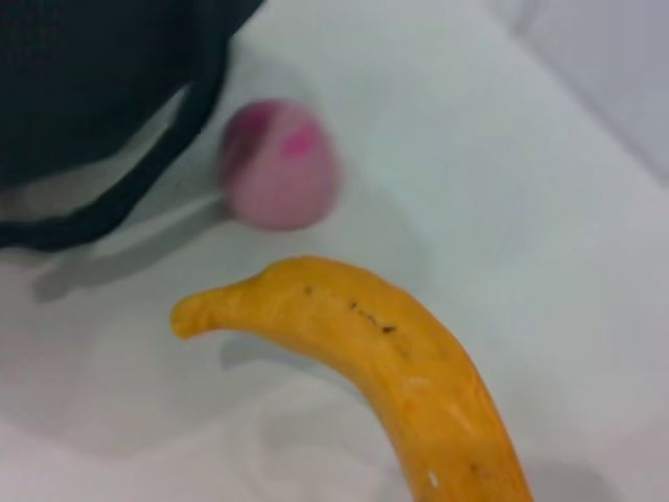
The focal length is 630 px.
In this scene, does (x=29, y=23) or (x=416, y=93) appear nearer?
(x=29, y=23)

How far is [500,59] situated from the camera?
17.47 inches

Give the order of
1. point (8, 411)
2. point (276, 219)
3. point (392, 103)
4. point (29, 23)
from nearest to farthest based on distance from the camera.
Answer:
point (29, 23) < point (8, 411) < point (276, 219) < point (392, 103)

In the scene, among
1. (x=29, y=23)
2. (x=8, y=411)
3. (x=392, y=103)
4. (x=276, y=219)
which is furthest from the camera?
(x=392, y=103)

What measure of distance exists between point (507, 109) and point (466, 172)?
67 millimetres

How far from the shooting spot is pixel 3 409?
10.21 inches

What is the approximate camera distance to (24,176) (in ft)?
0.956

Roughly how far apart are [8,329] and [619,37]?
0.369m

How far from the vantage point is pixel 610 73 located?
0.402 metres

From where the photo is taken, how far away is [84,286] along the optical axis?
29.5 centimetres

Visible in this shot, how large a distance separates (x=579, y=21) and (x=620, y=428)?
25.1 centimetres

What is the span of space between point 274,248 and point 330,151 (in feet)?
0.193

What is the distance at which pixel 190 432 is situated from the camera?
0.266m

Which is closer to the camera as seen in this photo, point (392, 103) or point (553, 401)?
point (553, 401)

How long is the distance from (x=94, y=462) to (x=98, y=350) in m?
0.049

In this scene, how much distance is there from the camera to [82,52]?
0.767 ft

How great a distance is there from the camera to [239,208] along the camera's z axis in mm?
316

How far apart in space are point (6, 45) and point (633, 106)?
1.149 ft

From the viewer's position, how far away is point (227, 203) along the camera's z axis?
13.23 inches

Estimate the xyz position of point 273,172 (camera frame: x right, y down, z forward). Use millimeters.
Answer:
(-33, -40, 308)

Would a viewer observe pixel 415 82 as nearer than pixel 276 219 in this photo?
No

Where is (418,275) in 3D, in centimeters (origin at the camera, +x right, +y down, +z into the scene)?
(4.1, 1.2, 33.3)

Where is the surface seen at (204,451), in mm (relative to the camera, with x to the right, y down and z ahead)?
(-57, 82, 263)
